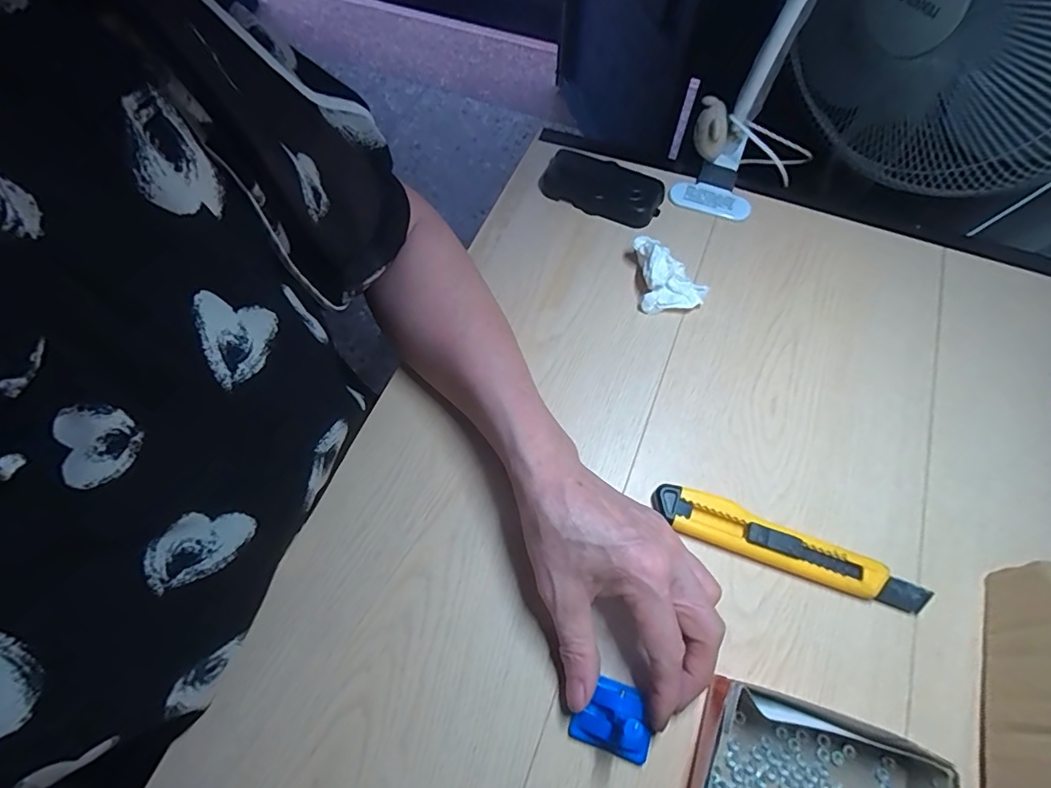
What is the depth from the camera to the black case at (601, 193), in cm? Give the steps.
Opposite edges: (542, 172), (659, 211)
Real size parallel to the image plane ≈ 11.2 cm
Size in pixels = sqrt((659 - 542)^2 + (211 - 172)^2) = 123 px
Focal length ≈ 510 px
Distance from the camera = focal length * real size / size in pixels = 510 * 11.2 / 123 = 46.4 cm
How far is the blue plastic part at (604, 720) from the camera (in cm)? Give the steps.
Opposite edges: (571, 716), (649, 748)
Real size parallel to the image plane ≈ 4.8 cm
Size in pixels = sqrt((649 - 571)^2 + (748 - 716)^2) = 84 px
Distance from the camera = focal length * real size / size in pixels = 510 * 4.8 / 84 = 29.1 cm
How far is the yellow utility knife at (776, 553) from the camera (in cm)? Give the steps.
Opposite edges: (652, 497), (930, 600)
Real size parallel to the image plane ≈ 19.3 cm
Size in pixels = sqrt((930 - 652)^2 + (600 - 497)^2) = 296 px
Distance from the camera = focal length * real size / size in pixels = 510 * 19.3 / 296 = 33.3 cm
